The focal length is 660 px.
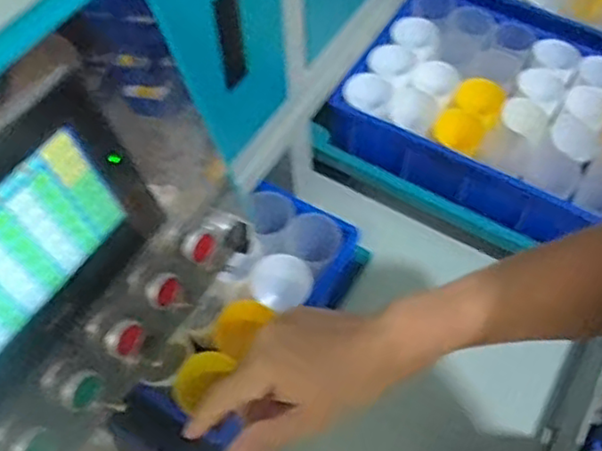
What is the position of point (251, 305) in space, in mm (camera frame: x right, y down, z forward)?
(-50, 82, 695)

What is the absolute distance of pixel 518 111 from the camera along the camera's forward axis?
2.631ft

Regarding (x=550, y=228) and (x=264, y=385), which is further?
(x=550, y=228)

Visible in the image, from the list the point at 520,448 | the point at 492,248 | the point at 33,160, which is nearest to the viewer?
the point at 33,160

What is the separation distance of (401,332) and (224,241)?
0.205 meters

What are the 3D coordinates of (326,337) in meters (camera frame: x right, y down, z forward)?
(0.016, 0.068, 0.407)

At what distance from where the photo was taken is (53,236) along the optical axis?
42.1cm

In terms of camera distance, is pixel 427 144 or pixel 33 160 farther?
pixel 427 144

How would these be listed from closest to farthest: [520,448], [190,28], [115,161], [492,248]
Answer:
[115,161], [190,28], [520,448], [492,248]

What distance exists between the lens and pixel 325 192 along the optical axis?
0.972 m

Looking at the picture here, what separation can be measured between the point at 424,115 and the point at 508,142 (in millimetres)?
109

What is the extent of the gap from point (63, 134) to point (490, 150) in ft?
1.717

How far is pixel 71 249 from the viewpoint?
0.434 m

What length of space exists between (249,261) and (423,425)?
0.289 meters

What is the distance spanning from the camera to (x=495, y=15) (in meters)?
0.882

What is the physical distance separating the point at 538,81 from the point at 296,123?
32.2cm

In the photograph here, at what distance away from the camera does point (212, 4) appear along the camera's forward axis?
51.7 cm

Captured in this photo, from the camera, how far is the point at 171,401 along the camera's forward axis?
66.7 centimetres

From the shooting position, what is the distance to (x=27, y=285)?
1.371ft

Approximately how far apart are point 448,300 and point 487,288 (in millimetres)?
27

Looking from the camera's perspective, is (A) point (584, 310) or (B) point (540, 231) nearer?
(A) point (584, 310)

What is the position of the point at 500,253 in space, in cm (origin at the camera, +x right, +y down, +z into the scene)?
(26.4, 3.7, 86.4)

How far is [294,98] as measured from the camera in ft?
2.411
